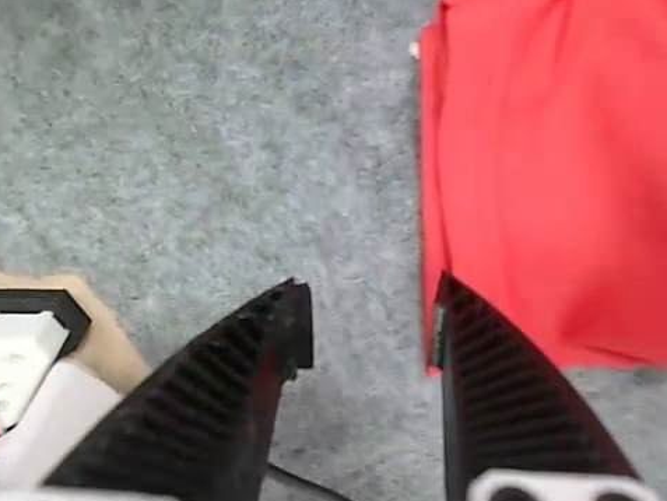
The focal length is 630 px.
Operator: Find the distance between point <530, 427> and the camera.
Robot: Point <530, 427> sits about 0.091 meters away.
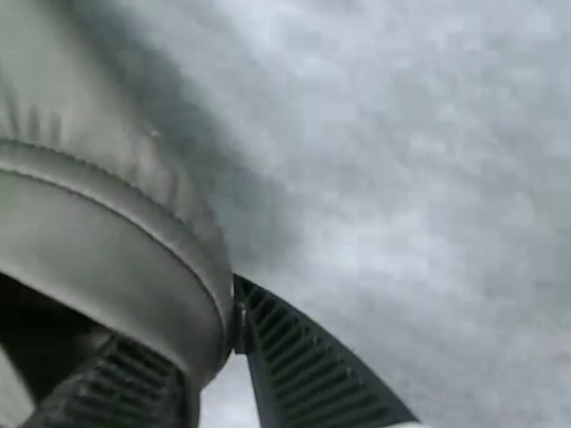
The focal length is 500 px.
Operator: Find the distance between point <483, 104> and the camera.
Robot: Point <483, 104> sits about 0.133 meters away.
